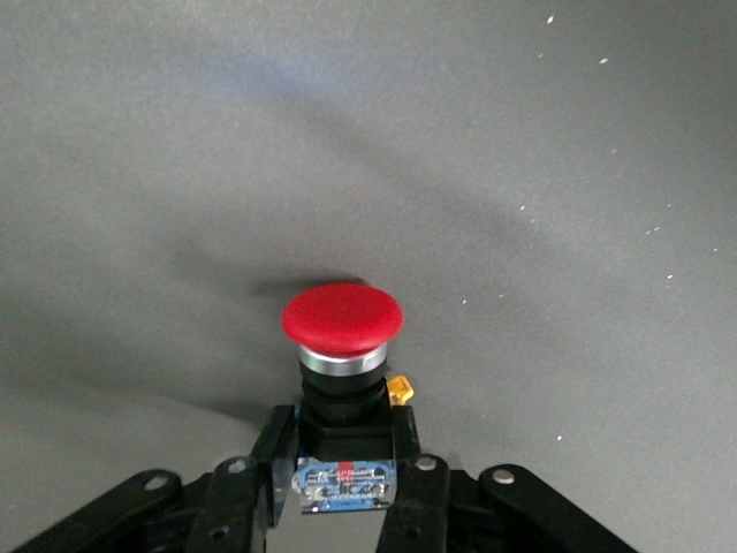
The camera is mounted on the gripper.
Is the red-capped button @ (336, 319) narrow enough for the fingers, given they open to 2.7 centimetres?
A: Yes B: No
B
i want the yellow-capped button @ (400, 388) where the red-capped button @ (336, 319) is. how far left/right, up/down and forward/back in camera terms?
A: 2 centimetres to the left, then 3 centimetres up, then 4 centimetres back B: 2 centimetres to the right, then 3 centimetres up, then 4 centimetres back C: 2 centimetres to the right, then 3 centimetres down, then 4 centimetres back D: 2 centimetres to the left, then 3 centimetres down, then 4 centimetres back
A
